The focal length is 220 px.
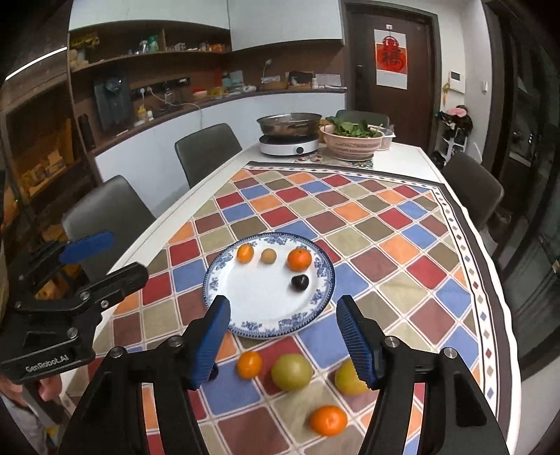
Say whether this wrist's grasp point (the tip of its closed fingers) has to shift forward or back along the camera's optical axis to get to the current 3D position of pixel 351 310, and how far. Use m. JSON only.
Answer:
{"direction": "back", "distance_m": 0.030}

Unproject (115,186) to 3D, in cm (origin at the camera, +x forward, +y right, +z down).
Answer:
(68.4, -70.6, -23.2)

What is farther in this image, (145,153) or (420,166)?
(145,153)

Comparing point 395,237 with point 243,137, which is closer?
point 395,237

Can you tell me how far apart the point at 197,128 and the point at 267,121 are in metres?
0.731

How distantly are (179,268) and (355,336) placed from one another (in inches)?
15.47

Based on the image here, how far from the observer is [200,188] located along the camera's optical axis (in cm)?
67.0

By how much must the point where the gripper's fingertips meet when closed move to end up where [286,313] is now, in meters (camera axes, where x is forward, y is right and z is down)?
(0.176, 0.003, 0.069)

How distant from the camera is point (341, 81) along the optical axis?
5.142 feet

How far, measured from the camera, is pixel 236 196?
59.0 centimetres

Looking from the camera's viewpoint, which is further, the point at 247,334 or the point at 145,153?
the point at 145,153

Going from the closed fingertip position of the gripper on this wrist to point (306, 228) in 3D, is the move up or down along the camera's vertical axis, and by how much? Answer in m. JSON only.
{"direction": "up", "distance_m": 0.064}

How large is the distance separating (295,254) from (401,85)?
2316 millimetres

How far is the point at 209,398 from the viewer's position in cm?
21.3

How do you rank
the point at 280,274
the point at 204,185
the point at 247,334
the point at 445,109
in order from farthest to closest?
1. the point at 445,109
2. the point at 204,185
3. the point at 280,274
4. the point at 247,334

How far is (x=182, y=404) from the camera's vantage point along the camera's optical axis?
1.74 inches

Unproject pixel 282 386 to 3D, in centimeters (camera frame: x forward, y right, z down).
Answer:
(20.6, 0.0, 16.6)

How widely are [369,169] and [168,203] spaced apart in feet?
3.525

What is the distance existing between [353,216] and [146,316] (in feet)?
1.564

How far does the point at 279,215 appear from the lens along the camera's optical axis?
0.502m

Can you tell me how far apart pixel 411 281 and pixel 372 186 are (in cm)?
34.7

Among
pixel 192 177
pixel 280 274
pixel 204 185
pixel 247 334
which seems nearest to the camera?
pixel 247 334

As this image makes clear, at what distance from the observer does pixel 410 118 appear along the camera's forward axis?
1718mm

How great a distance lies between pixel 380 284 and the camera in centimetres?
32.9

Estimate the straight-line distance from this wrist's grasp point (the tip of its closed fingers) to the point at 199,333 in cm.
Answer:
6.0

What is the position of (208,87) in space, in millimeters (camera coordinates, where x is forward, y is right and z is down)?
(1663, -754, -1535)

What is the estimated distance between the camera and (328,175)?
0.652 m
